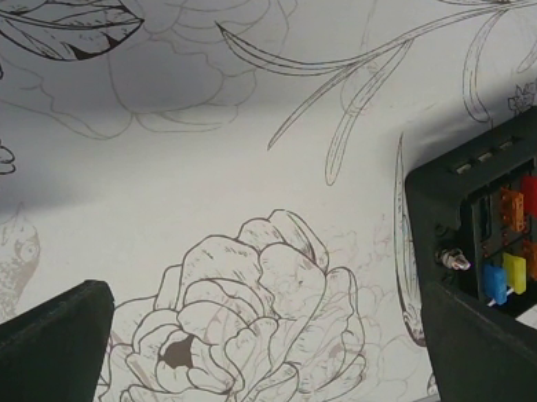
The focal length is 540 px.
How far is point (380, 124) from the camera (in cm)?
22.3
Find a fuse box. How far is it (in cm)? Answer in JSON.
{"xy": [495, 236], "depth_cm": 24.5}
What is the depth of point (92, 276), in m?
0.190
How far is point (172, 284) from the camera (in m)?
0.206
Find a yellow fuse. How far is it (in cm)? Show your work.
Pixel: (512, 263)
Opposite edges: (514, 255), (514, 291)
Apparent size = 291 − 255 = 36 px
Real size ≈ 1.8 cm
Depth = focal length × real size ÷ apparent size = 540 × 1.8 ÷ 36 = 27.0 cm
